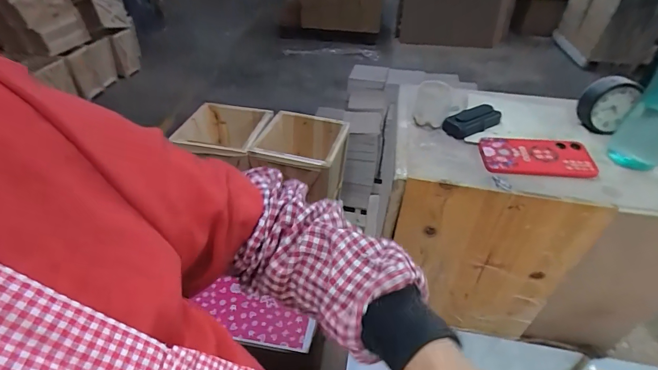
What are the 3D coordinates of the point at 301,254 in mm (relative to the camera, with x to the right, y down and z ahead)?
(-23, 57, 293)

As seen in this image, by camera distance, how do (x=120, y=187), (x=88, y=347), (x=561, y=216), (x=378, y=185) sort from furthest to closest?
(x=378, y=185) → (x=561, y=216) → (x=120, y=187) → (x=88, y=347)

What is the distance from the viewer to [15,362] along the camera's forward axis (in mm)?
124

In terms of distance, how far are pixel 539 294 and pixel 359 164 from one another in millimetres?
1201

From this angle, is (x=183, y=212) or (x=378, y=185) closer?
(x=183, y=212)

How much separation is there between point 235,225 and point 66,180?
134mm

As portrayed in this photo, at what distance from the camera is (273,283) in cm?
30.0

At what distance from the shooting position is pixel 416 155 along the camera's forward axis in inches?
22.89

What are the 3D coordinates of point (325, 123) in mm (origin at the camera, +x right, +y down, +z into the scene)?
(-12, -195, 1123)

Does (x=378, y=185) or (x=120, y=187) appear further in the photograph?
(x=378, y=185)

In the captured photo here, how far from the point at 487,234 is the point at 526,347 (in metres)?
0.32

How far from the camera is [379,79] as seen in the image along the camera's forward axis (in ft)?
6.14

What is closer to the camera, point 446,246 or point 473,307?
point 446,246

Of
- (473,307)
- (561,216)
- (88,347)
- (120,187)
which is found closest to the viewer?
(88,347)

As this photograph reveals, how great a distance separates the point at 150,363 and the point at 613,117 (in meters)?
0.78

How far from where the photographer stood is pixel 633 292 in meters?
0.58

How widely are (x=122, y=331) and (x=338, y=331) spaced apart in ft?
0.47

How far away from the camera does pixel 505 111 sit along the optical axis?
0.65 meters

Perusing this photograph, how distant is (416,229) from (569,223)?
0.708ft

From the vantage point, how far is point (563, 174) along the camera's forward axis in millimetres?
550

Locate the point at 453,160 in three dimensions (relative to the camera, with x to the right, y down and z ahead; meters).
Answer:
(0.204, -0.040, 0.580)

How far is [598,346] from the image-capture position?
697mm

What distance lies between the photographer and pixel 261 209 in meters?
0.31
